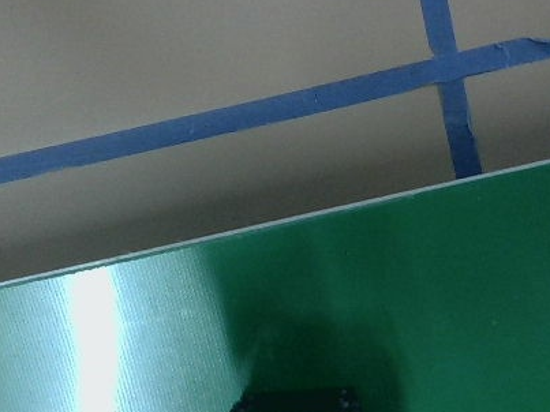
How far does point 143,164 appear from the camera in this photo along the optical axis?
251mm

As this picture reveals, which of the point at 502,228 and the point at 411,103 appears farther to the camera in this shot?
the point at 411,103

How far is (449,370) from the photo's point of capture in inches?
6.75

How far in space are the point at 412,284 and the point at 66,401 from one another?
10.4 centimetres

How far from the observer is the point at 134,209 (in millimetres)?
251

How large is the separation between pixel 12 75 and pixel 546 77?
20.5 centimetres

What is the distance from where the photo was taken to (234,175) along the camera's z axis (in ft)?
0.811

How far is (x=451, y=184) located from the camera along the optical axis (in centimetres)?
16.9

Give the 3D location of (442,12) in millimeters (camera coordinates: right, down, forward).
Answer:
(63, -73, 239)

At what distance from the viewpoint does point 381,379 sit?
0.174 meters

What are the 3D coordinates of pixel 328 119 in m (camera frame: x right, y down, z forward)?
(0.020, -0.033, 0.243)

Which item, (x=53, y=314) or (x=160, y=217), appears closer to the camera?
(x=53, y=314)

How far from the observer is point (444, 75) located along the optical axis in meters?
0.238

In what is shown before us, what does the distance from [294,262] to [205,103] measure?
0.319ft

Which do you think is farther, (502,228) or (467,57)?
(467,57)

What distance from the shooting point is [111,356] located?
0.596 ft

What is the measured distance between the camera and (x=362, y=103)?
242 millimetres

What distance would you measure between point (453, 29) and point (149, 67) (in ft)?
0.384

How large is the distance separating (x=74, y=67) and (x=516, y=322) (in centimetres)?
18.7

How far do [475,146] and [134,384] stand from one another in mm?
148

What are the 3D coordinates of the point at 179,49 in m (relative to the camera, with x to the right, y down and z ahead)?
(-0.037, -0.060, 0.249)
